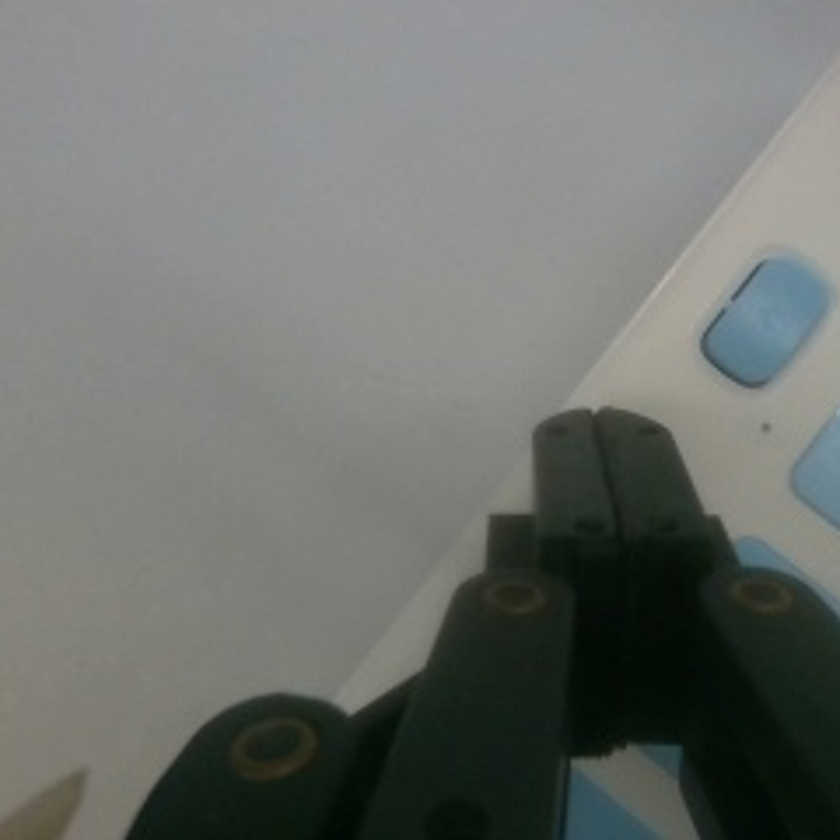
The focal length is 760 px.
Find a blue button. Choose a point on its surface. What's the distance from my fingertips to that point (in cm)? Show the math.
Where the fingertips would meet: pixel (587, 464), depth ≈ 11.2 cm
Blue button: pixel (757, 334), depth ≈ 11.1 cm
Forward = object depth − fingertip depth = 11.1 − 11.2 = -0.1 cm
Right of the fingertips ≈ 2.5 cm
Down from the fingertips ≈ -1.9 cm
Straight-line distance = √(forward² + right² + down²) = √((-0.1)² + 2.5² + (-1.9)²) = 3.1 cm
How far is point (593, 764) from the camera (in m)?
0.110
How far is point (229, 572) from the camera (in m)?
0.149
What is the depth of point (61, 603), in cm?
15.2
